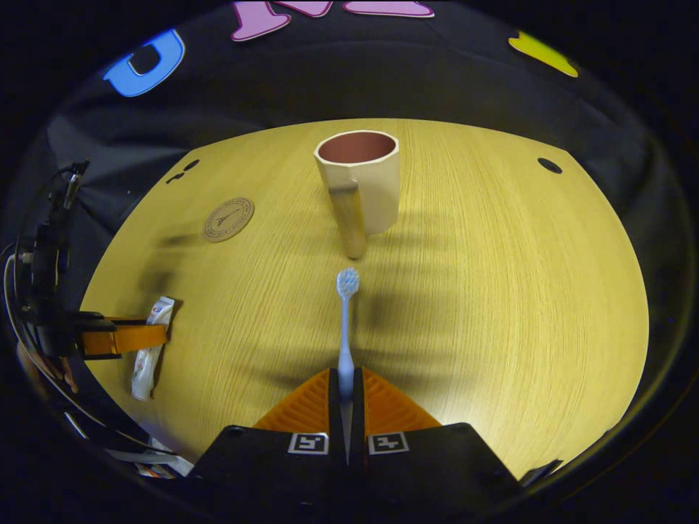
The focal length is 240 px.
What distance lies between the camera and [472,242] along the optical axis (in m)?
0.217

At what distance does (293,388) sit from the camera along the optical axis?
16.8 cm

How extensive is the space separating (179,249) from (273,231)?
175mm

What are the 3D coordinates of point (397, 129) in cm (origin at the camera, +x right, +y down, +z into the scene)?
(9.5, -29.0, 37.9)

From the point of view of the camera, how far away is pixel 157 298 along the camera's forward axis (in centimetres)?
25.1

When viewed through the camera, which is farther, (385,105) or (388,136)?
(385,105)

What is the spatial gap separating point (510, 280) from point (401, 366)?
137 mm

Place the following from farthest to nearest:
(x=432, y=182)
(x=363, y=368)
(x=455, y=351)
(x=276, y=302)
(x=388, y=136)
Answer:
(x=432, y=182)
(x=276, y=302)
(x=388, y=136)
(x=455, y=351)
(x=363, y=368)

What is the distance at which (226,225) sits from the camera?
11.86 inches

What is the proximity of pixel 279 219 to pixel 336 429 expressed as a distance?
269 mm

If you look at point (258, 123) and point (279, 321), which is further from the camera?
point (258, 123)

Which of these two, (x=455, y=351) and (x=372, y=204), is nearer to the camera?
(x=455, y=351)

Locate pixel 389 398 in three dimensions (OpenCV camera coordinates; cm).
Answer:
(2.1, 7.8, 9.9)

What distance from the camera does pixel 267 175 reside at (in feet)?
1.178

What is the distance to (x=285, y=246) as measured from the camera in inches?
10.16

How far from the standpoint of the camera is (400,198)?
26.8 cm

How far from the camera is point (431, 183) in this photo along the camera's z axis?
0.276 m

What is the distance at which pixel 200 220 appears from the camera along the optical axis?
0.324 meters

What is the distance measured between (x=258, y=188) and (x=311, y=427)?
14.40 inches

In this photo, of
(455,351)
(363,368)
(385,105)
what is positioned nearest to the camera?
(363,368)

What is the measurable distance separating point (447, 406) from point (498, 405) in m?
0.047

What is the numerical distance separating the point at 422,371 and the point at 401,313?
0.059 m

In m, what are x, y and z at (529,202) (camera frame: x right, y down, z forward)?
(0.241, -0.092, 0.234)
